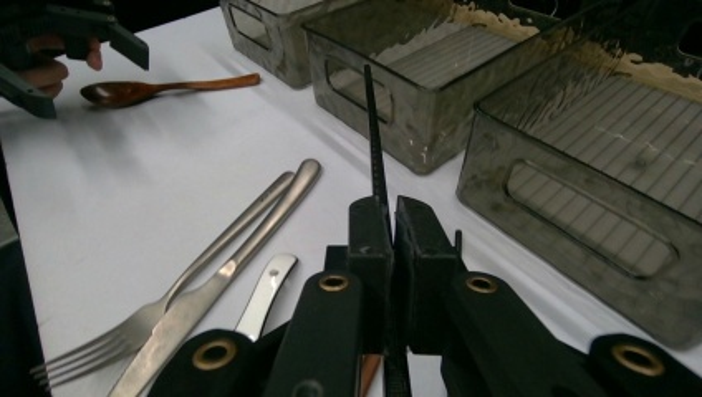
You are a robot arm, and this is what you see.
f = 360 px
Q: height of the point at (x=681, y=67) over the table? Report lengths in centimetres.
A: ~1.6 cm
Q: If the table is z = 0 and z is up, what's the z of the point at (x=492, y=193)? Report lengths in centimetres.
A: ~2.7 cm
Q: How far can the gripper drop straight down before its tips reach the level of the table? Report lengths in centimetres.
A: ~11.1 cm
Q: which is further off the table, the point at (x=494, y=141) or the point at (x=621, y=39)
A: The point at (x=494, y=141)
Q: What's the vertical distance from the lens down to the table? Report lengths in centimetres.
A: ~19.9 cm
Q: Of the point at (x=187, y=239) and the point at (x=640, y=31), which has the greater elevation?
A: The point at (x=640, y=31)
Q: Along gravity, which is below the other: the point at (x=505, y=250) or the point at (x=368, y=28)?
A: The point at (x=505, y=250)
